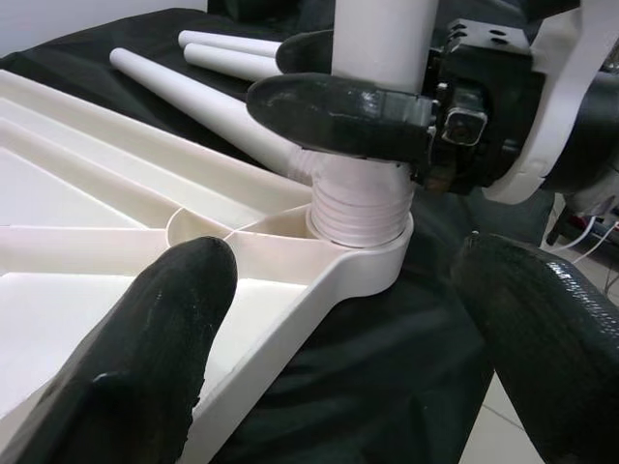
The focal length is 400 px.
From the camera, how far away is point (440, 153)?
142 millimetres

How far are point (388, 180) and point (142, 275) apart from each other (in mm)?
120

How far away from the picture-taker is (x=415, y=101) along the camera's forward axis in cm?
13.4

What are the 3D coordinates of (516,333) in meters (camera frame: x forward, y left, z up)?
(0.073, -0.038, -0.020)

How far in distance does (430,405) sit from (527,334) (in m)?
0.109

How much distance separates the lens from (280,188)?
0.226 metres

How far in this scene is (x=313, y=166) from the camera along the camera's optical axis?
193 millimetres

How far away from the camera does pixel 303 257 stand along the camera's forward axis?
0.194 meters

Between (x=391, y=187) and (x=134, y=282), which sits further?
(x=391, y=187)

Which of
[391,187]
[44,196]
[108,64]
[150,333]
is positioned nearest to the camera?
[150,333]

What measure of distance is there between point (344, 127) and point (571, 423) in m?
0.105

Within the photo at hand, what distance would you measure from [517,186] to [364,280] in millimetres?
84

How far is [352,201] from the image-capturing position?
0.592ft

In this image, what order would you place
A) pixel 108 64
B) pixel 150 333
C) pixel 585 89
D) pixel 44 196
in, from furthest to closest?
1. pixel 108 64
2. pixel 44 196
3. pixel 585 89
4. pixel 150 333

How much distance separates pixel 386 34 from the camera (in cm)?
13.3

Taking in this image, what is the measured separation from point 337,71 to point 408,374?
131mm

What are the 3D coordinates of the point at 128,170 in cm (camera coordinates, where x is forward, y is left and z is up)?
(26.1, 12.6, 4.0)

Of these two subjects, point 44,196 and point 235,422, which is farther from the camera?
point 44,196

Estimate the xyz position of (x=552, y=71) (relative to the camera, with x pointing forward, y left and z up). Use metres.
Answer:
(0.123, -0.075, 0.051)

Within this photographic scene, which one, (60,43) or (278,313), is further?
(60,43)

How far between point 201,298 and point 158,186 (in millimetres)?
192

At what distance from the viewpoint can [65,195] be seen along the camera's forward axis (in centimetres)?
25.1

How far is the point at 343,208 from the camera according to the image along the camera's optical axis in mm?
185
